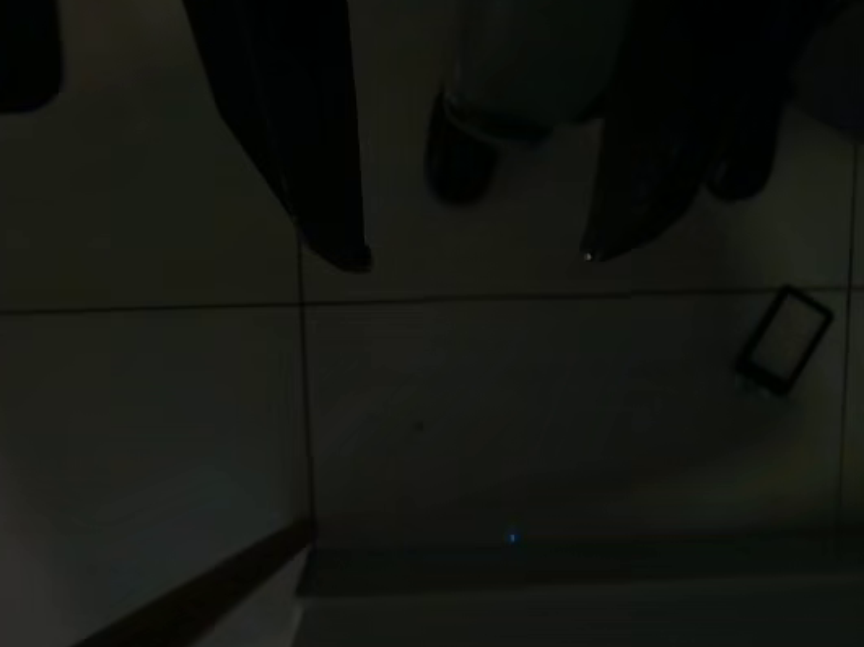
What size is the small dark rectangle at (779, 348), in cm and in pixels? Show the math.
Physical size ≈ 10.5 cm
Edges: (758, 383), (809, 300)
Size in the image = √((809 − 758)² + (383 − 300)²) = 97 px
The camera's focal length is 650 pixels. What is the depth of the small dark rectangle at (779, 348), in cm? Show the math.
Distance from the camera = focal length × physical size ÷ size in the image = 650 × 10.5 ÷ 97 = 70.4 cm
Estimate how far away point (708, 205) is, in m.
0.68
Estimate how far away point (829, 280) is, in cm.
69.0
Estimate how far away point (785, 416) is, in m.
0.71
